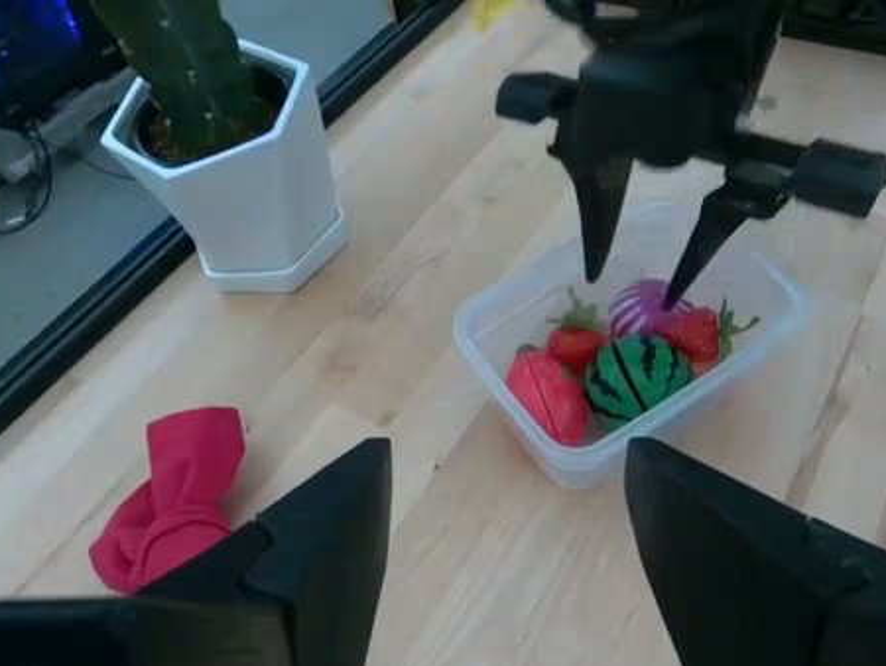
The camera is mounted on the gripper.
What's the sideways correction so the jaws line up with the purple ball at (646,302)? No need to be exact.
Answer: 11 centimeters to the right.
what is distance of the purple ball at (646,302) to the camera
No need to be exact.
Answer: About 40 centimeters.
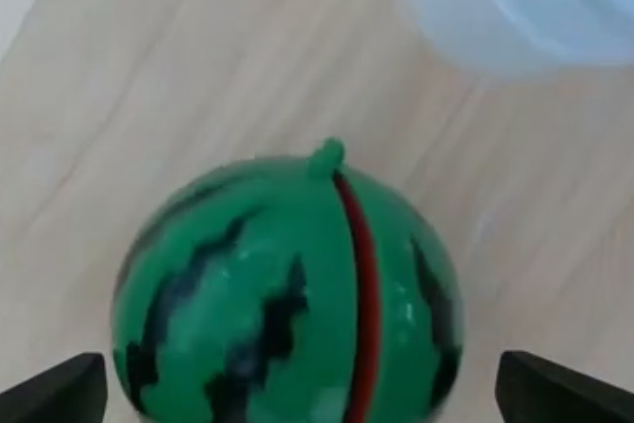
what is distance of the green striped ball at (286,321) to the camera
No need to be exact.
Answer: About 9 centimeters.
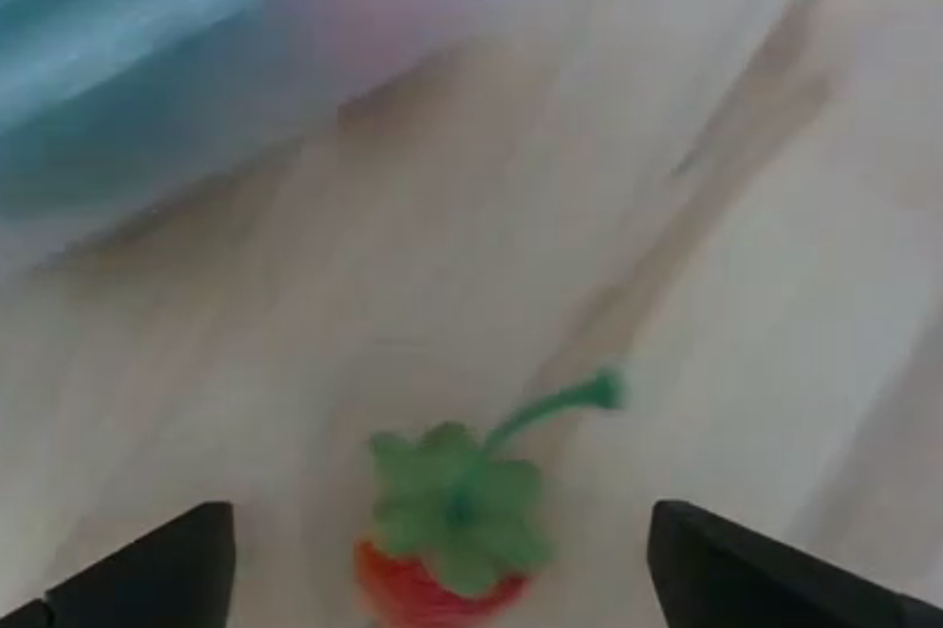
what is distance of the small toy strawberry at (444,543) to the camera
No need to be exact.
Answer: About 11 centimeters.
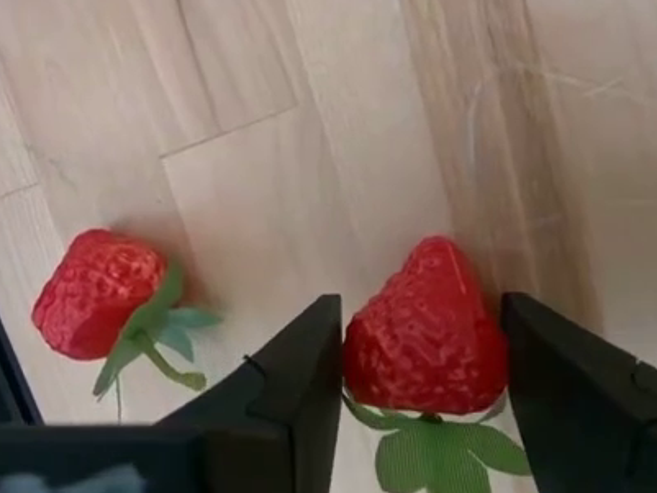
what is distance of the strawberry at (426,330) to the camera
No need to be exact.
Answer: About 9 centimeters.
